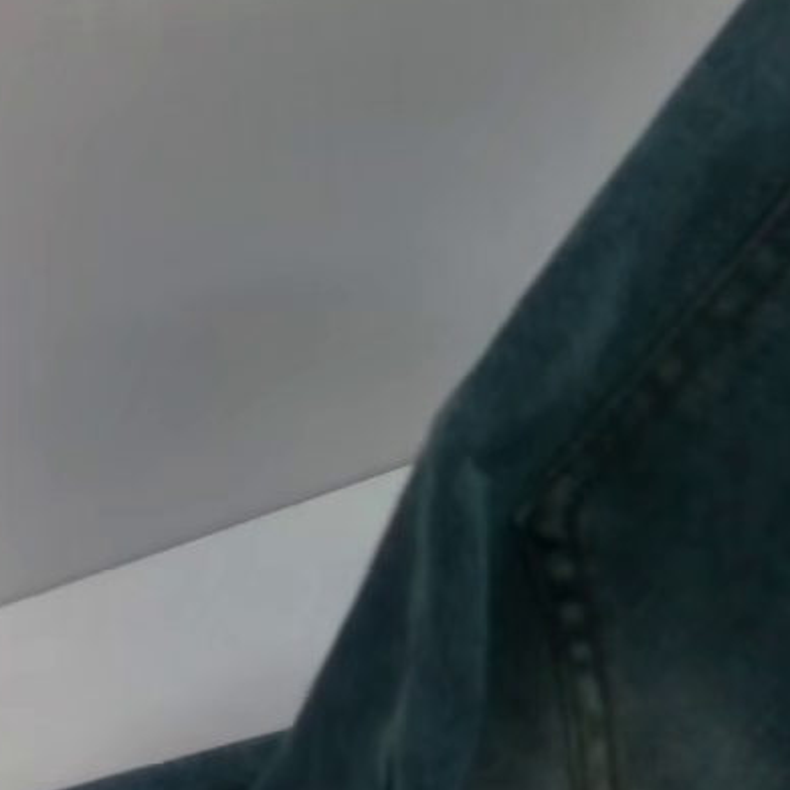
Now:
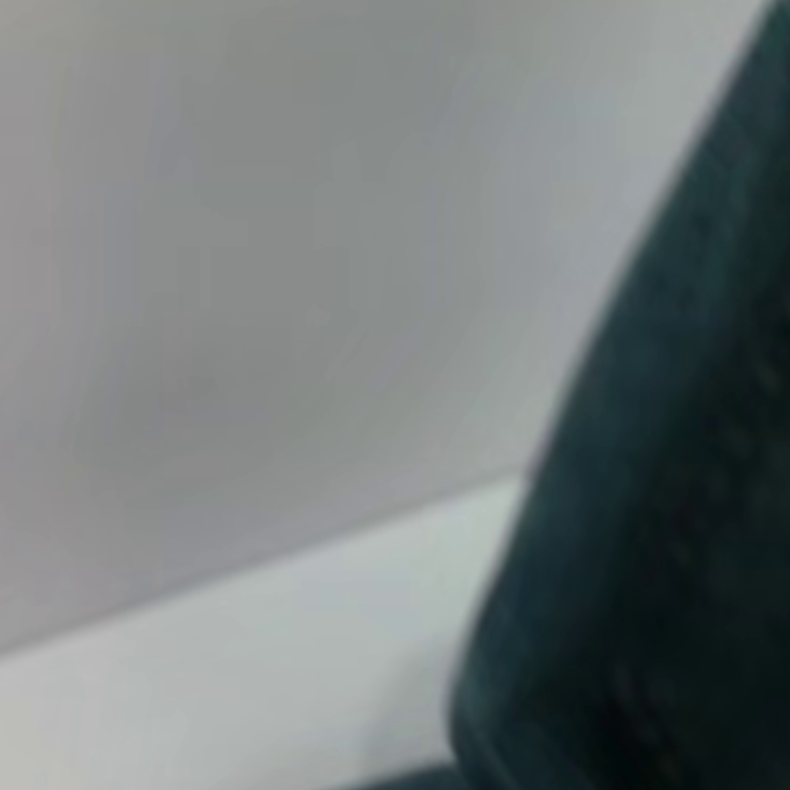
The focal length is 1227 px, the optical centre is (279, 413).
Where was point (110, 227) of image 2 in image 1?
[10, 160]
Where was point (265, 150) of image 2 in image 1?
[184, 72]
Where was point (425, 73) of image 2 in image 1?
out of view
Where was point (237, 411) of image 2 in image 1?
[169, 359]
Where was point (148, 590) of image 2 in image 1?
[81, 552]
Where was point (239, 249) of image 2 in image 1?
[160, 183]
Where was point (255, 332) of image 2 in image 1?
[185, 274]
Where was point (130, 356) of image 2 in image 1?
[43, 302]
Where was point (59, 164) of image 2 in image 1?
out of view
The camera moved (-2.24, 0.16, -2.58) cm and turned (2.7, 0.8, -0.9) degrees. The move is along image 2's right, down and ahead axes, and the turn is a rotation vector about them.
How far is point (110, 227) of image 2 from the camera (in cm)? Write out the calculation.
Match in image 1: (10, 160)
Lens distortion: small
Without the rotation = (10, 160) rotated by (-2.7, -0.8, 0.9) degrees = (-2, 215)
Parallax in x = -2 − 110 = -112 px
Pixels from centre = -2 − 279 = -281 px
Depth = (focal length × move right − pixels from centre × move ahead) / parallax = (1227 × (-2.24) − (-281) × (-2.58)) / (-112) = (-2748.48 − 724.98) / (-112) = -3473.46 / (-112) = 31.0 cm
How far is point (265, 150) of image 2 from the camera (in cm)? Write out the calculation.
Match in image 1: (184, 72)
Lens distortion: small
Without the rotation = (184, 72) rotated by (-2.7, -0.8, 0.9) degrees = (173, 132)
Parallax in x = 173 − 265 = -92 px
Pixels from centre = 173 − 279 = -106 px
Depth = (focal length × move right − pixels from centre × move ahead) / parallax = (1227 × (-2.24) − (-106) × (-2.58)) / (-92) = (-2748.48 − 273.48) / (-92) = -3021.96 / (-92) = 32.8 cm
